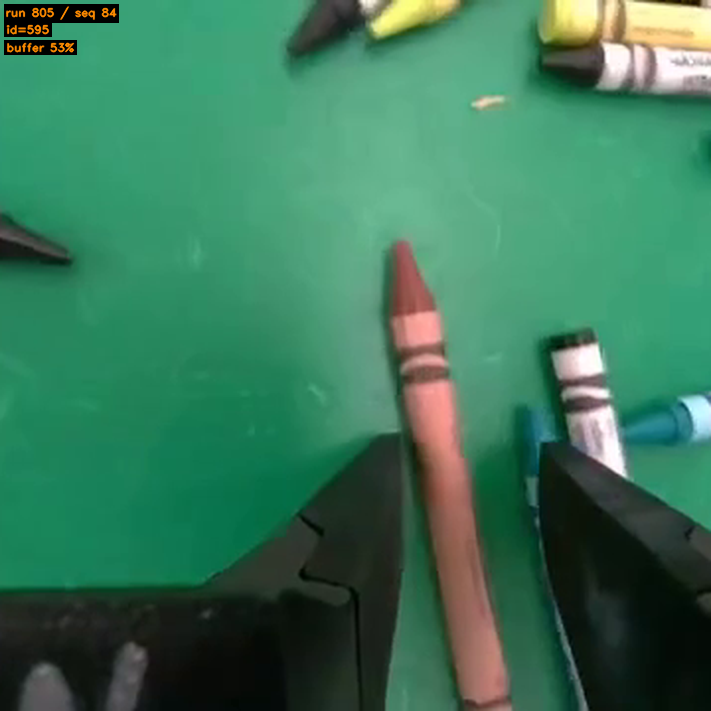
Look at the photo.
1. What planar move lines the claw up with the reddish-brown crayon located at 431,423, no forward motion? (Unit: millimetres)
left by 9, up by 8
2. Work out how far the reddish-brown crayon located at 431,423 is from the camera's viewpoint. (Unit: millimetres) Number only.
107
